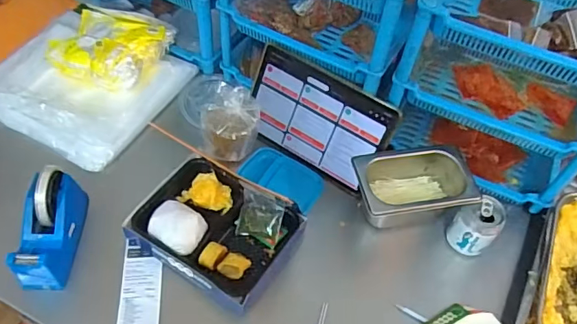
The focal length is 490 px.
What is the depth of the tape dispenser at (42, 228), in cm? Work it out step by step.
Edges: (65, 172), (28, 289)
True size ≈ 17.5 cm
Size in pixels = √((65 − 28)² + (289 − 172)²) = 123 px
Depth = focal length × true size / size in pixels = 490 × 17.5 / 123 = 69.7 cm
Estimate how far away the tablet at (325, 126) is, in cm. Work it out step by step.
Edges: (256, 75), (387, 147)
True size ≈ 25.0 cm
Size in pixels = √((387 − 256)² + (147 − 75)²) = 149 px
Depth = focal length × true size / size in pixels = 490 × 25.0 / 149 = 82.2 cm
